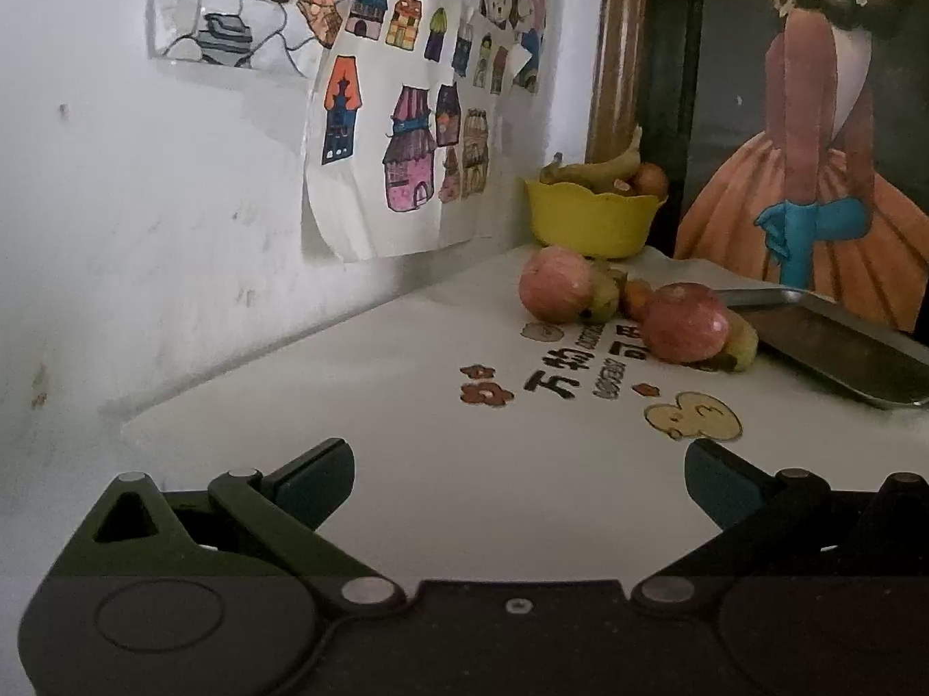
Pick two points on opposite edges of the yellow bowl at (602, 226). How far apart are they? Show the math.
Physical span ≈ 17.0 cm
Edge pixels: (530, 211), (649, 231)
Apparent span = √((649 - 530)² + (231 - 211)²) = 121 px
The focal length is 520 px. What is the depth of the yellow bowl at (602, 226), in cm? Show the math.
Distance = focal length · physical span / apparent span = 520 · 17.0 / 121 = 73.1 cm
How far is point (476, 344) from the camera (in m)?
0.37
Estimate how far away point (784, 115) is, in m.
0.89
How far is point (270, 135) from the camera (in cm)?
27.6
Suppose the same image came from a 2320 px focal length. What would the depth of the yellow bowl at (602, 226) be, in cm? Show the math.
Distance = focal length · physical span / apparent span = 2320 · 17.0 / 121 = 326.0 cm
